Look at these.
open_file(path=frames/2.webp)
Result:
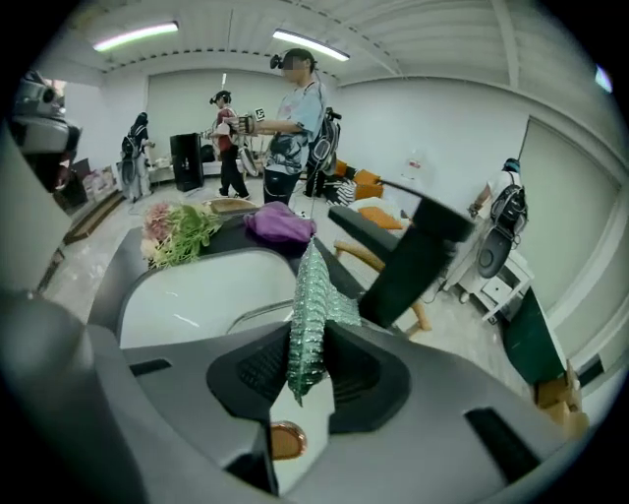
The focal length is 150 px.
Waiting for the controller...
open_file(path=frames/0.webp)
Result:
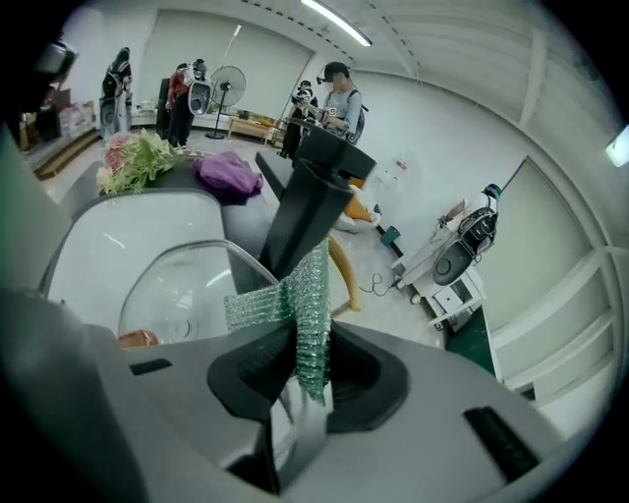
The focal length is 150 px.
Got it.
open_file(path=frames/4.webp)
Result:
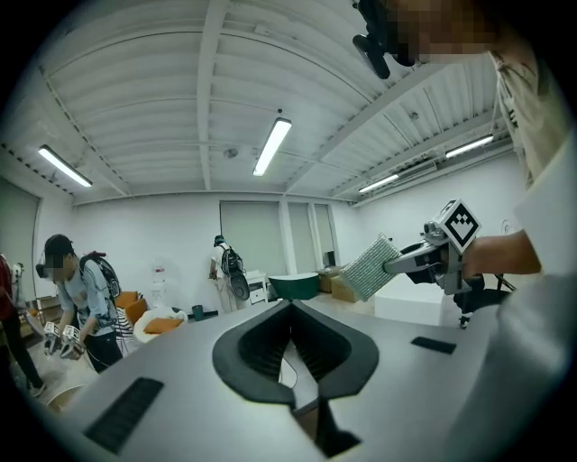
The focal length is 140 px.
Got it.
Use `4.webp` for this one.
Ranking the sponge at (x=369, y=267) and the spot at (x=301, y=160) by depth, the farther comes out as the spot at (x=301, y=160).
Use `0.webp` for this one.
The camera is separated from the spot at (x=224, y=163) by 0.25 m.
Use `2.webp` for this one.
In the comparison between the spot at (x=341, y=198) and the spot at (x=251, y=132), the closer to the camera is the spot at (x=251, y=132).
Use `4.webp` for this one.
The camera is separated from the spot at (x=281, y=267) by 3.46 m.
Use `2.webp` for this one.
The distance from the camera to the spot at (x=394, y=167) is 2.28 m.
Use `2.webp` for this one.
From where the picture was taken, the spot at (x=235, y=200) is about 1.17 m away.
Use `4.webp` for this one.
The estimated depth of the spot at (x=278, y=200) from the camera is 3.66 m.
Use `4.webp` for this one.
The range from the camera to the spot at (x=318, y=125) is 1.66 m.
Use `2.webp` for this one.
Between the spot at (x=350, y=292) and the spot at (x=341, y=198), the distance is 2.61 m.
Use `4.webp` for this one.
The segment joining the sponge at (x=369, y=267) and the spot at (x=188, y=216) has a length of 3.31 m.
